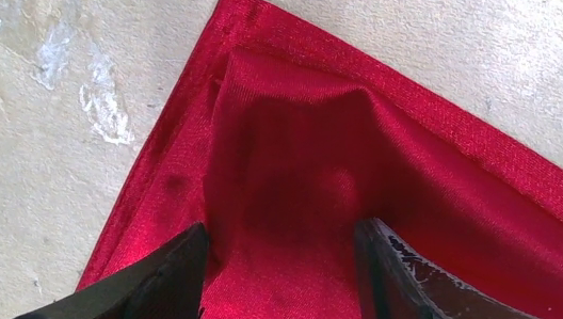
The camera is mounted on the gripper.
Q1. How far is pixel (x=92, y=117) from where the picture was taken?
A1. 15.0 cm

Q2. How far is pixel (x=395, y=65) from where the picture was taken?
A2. 13.5 cm

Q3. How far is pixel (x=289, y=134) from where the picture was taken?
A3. 13.5 cm

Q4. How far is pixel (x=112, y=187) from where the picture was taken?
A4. 15.6 cm

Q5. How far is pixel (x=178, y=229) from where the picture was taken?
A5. 15.3 cm

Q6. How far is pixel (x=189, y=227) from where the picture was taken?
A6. 14.5 cm

